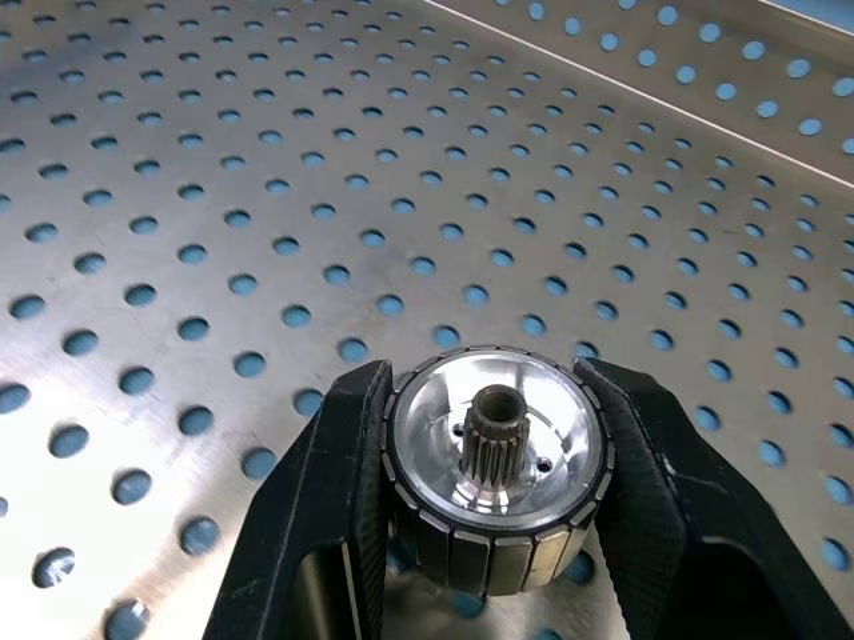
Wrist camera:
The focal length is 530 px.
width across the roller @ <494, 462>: 3.4 cm
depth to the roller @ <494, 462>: 7.8 cm
